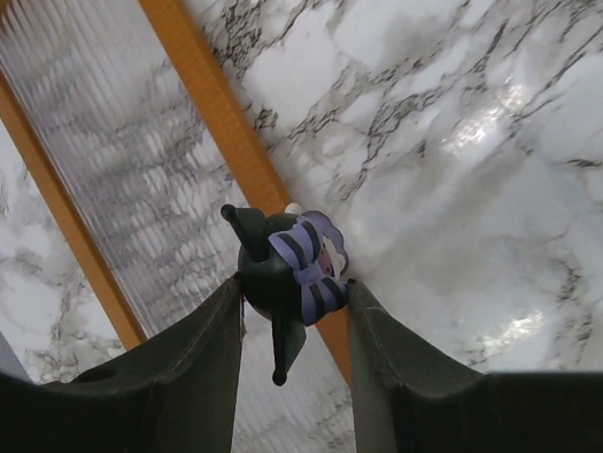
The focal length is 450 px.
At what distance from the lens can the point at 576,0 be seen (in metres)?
0.16

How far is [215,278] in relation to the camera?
29.1 cm

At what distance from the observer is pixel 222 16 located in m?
0.24

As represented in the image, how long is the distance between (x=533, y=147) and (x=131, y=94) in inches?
9.24

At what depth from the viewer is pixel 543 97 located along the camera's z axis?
0.17m

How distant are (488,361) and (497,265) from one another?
4.9 centimetres

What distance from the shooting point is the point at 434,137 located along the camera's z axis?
0.20 metres

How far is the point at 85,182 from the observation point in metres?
0.33

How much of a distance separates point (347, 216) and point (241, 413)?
0.17 metres

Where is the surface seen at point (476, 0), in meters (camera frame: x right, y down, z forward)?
(0.069, -0.089, 0.175)

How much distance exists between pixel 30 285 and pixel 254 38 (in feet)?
1.12

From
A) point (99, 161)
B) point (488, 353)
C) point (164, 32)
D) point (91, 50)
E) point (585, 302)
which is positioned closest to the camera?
point (585, 302)

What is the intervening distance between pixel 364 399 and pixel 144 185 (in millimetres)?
253

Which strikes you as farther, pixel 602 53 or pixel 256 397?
pixel 256 397

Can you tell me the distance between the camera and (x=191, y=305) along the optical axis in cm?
31.0

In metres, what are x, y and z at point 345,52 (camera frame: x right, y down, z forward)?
(0.020, -0.081, 0.208)

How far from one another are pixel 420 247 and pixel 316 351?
3.67 inches

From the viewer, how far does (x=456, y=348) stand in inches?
8.54

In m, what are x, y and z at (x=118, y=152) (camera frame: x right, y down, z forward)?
(-0.124, -0.050, 0.308)

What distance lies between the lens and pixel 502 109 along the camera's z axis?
0.18m

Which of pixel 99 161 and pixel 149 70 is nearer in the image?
pixel 149 70

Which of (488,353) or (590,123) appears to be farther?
(488,353)

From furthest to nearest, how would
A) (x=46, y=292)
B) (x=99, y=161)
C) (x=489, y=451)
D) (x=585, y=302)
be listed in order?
(x=46, y=292), (x=99, y=161), (x=585, y=302), (x=489, y=451)
